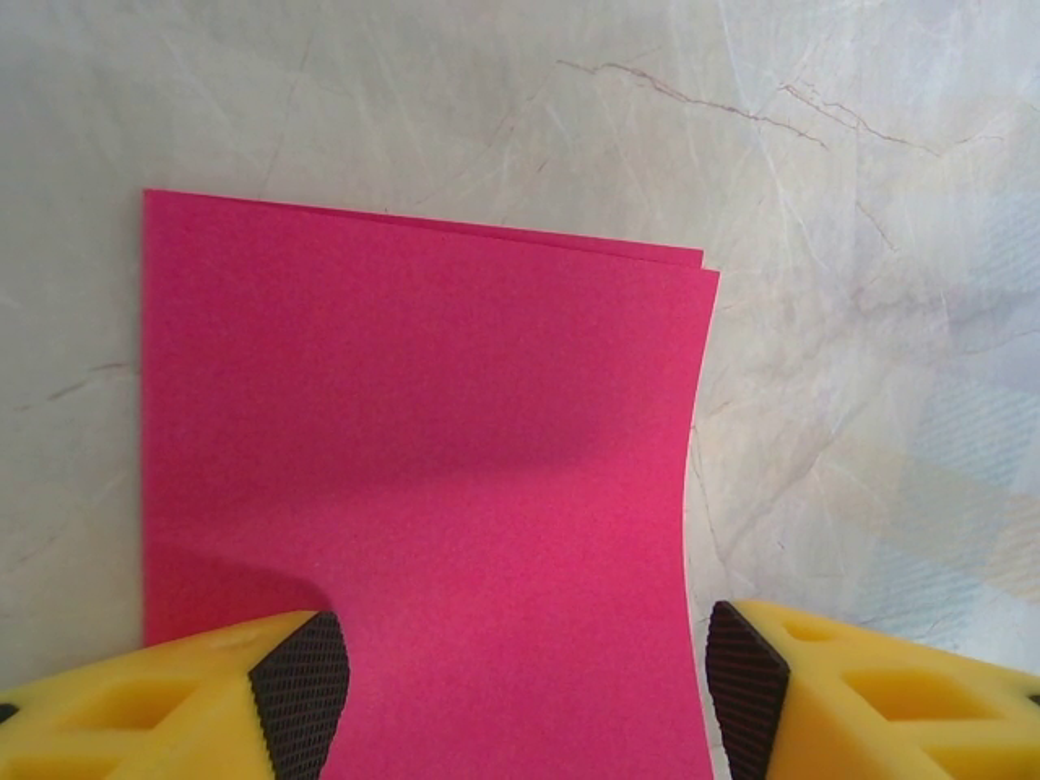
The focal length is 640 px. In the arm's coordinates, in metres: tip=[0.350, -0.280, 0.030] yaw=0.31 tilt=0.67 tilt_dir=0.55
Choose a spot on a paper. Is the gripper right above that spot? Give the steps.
Paper: at (416, 429)
Spot straight below the gripper: (463, 589)
Offset right in the image ≈ -0.007 m
Offset up in the image ≈ 0.030 m
Image right, in the arm's axes = (cos(yaw), sin(yaw)) = (cos(0.31), sin(0.31)) = (0.952, 0.305)
Image up, in the arm's axes = (-sin(yaw), cos(yaw)) = (-0.305, 0.952)
Move = offset right × image right + offset up × image up = -0.007 × (0.952, 0.305) + 0.030 × (-0.305, 0.952) = (-0.016, 0.026) m
Target = tip + move = (0.350, -0.280) + (-0.016, 0.026) = (0.334, -0.254) m
Length of the move = √((-0.016)² + 0.026²) = 0.031 m
Lined up (within 0.02 m)? 0.031 ≥ 0.02, so no
